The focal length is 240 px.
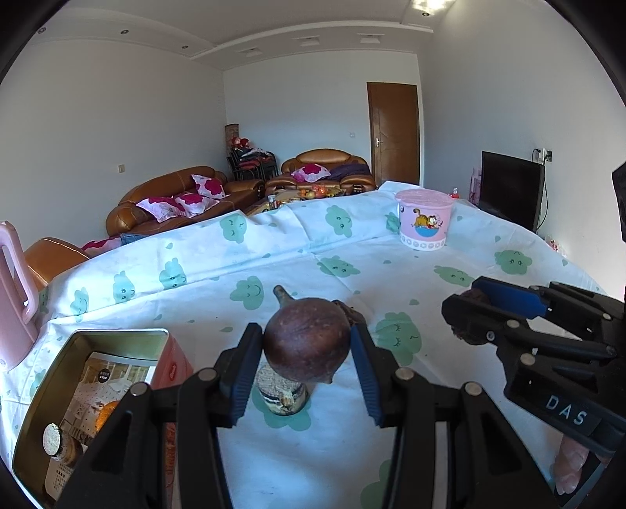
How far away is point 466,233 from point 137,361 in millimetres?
516

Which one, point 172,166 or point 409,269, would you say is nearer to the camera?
point 409,269

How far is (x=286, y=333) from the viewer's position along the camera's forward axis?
0.110 meters

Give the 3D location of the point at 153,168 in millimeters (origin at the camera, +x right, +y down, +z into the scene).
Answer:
(-1876, -1219, 2329)

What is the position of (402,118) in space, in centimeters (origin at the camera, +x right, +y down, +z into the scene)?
(165.2, -255.3, 327.9)

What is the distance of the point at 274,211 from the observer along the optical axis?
409mm

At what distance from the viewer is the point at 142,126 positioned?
78.53 inches

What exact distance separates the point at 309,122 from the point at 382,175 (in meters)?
1.574

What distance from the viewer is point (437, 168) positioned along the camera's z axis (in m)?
3.081

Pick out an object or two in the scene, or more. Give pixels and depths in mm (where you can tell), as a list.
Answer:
- open metal tin [90,396]
- small jar [281,394]: 141 mm
- stem [307,343]: 106 mm

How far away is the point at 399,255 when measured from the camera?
35.2cm

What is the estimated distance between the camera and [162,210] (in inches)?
72.73

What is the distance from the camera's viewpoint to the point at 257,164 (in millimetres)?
3490

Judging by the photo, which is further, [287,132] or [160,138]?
[287,132]

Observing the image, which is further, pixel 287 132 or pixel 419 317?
pixel 287 132

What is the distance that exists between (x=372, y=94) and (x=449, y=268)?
13.760 feet

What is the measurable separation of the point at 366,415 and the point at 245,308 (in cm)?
17.9

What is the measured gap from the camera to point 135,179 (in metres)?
2.083
